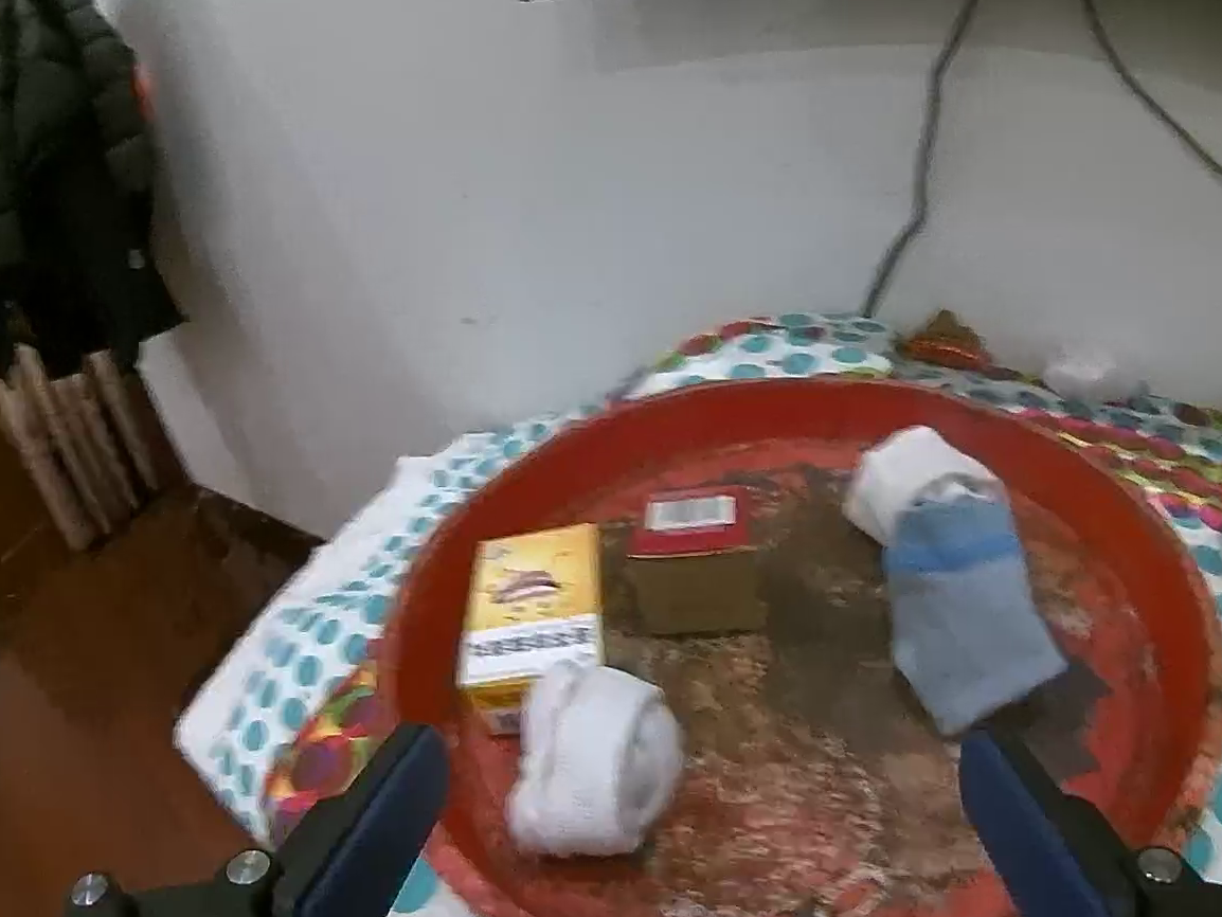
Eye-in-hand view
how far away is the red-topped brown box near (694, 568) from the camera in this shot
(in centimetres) Somewhere near 23.9 cm.
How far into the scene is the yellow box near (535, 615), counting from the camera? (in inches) Maybe 9.3 in.
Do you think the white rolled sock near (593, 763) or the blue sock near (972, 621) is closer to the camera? The white rolled sock is in front.
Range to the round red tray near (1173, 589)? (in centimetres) Roughly 21.4 cm.
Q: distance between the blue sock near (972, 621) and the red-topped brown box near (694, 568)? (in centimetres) Around 10.1 cm.
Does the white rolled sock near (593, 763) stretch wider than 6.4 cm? No
